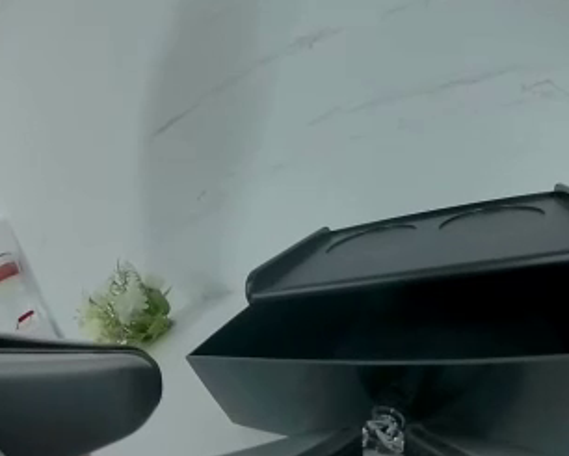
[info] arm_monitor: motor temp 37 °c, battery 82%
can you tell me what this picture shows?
it's a close-up view of a pale surface with faint marble-like veins, with a big black open box-like thing, a small bunch of white and green flowers, and something white with red bits at the left edge.
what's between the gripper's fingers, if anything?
something small, shiny and crinkly
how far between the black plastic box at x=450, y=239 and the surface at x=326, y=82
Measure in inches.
10.6 inches.
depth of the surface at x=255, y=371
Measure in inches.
5.2 inches.
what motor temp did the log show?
37 °c
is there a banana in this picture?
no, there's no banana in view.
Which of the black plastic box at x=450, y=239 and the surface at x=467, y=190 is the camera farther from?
The surface at x=467, y=190.
